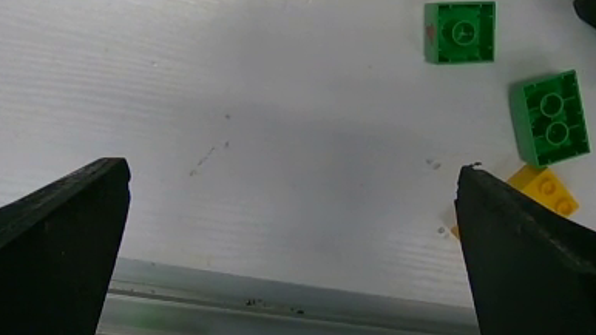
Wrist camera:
Given a maximum fingertip travel of 40 centimeters, is the green lego near (548, 111) within reach of the gripper?
yes
is the yellow lego near (535, 181) farther than 10 centimeters from the gripper fingertips, measured straight-line?
yes
